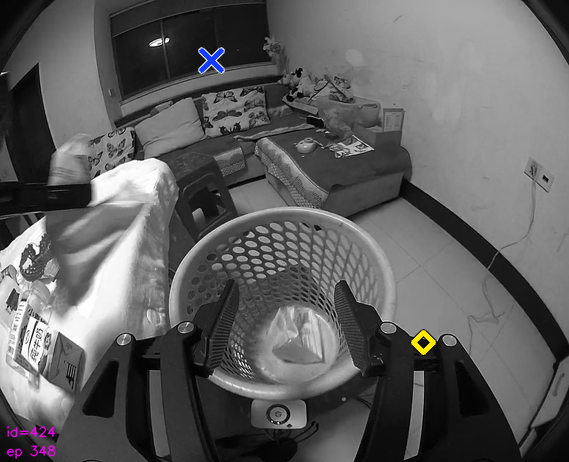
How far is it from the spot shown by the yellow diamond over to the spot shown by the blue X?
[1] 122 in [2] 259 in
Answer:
1
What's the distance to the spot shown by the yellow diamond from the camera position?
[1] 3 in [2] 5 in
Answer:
1
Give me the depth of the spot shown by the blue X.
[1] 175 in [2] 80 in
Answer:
2
